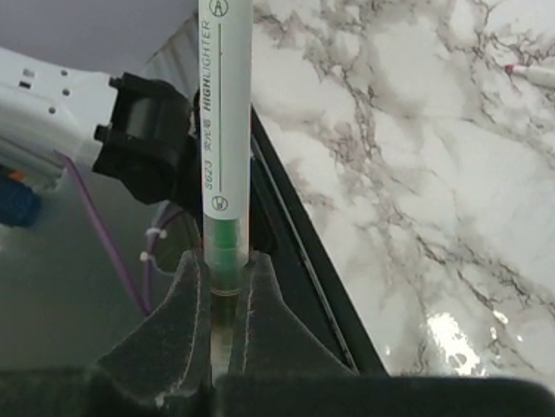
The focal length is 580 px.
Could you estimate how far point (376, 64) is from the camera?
1.640 feet

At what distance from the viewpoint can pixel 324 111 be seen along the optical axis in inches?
20.40

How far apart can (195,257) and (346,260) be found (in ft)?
1.031

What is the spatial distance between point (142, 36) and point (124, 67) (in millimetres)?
51

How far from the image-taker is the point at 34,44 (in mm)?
695

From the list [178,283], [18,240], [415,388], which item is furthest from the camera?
[18,240]

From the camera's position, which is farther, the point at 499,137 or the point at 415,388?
the point at 499,137

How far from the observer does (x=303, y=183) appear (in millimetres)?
501

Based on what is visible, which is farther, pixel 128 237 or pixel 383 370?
pixel 128 237

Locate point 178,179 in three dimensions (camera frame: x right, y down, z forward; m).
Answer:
(-0.082, -0.025, 0.479)

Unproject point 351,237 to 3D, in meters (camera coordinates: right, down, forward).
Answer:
(0.056, 0.022, 0.448)

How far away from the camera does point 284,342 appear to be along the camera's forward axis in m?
0.089

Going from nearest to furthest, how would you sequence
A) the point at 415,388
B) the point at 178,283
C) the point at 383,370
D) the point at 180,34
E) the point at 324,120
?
the point at 415,388 < the point at 178,283 < the point at 383,370 < the point at 324,120 < the point at 180,34

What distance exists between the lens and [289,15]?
0.608 metres

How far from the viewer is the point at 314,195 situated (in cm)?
48.9

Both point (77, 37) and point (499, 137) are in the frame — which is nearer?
point (499, 137)

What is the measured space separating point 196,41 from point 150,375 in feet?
2.217

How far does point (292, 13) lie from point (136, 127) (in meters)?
0.248

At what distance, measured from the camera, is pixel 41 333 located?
67.6cm

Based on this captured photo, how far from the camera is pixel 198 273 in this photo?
0.408 feet

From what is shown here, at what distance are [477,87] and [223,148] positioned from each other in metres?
0.358

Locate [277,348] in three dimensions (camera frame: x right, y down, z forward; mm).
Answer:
(0, 20, 86)

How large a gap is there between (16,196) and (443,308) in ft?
1.992
